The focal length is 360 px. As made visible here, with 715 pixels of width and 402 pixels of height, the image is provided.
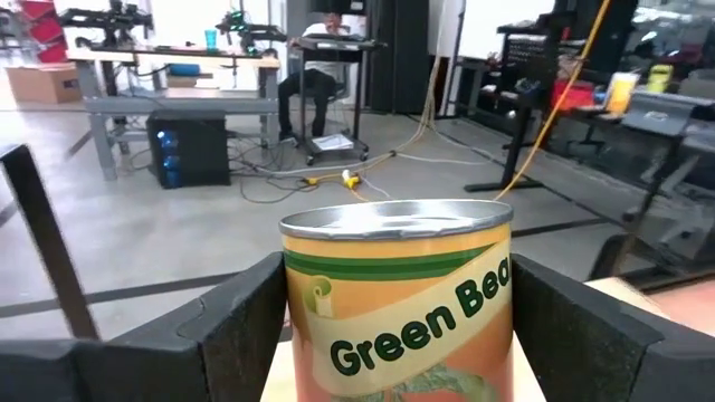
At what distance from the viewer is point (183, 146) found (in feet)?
7.750

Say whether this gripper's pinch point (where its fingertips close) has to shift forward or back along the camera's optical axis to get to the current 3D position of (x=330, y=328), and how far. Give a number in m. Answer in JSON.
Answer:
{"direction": "back", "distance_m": 0.029}

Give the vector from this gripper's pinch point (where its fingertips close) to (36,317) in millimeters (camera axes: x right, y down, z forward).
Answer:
(-1155, 379, 1153)

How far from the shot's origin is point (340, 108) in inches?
150.77

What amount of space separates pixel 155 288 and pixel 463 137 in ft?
11.901

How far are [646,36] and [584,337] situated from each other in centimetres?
388.0

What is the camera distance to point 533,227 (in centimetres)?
239.6

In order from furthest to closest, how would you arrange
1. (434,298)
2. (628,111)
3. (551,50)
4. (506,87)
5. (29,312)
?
(506,87), (551,50), (628,111), (29,312), (434,298)

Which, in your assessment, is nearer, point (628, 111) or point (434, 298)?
point (434, 298)

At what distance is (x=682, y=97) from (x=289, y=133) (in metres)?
2.749

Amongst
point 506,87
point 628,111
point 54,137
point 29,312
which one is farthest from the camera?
point 54,137

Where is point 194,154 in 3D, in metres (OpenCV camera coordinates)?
(-1.104, -0.335, 2.399)

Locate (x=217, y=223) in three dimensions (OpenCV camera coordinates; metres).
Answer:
(-0.795, 0.105, 1.999)

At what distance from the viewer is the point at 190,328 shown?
0.203 feet

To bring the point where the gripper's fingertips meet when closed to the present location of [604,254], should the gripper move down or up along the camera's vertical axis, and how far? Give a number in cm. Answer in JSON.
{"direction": "down", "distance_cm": 4.4}

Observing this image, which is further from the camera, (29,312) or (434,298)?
(29,312)

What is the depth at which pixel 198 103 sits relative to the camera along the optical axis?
259.1 centimetres

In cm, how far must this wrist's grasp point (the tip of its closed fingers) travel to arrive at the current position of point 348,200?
237.1

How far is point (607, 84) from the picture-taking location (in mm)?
1988

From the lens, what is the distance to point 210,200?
2248mm

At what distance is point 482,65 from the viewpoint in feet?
13.721

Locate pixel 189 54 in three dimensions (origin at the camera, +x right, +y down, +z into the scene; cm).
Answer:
(-118.1, -103.9, 247.2)

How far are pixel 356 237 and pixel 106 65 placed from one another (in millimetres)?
3109

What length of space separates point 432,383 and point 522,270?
3.9 cm

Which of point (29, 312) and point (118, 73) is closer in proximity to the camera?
point (29, 312)

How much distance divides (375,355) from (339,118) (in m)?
3.864

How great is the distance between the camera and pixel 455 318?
3.01 inches
